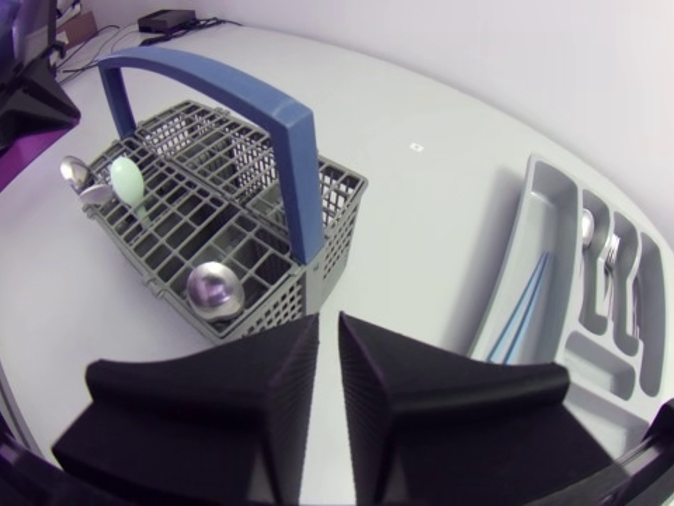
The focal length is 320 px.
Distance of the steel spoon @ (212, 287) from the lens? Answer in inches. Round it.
6 inches.
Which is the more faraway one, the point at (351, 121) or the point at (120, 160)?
The point at (351, 121).
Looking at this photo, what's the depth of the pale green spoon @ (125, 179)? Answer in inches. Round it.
7 inches.
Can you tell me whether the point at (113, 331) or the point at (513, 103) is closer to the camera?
The point at (113, 331).
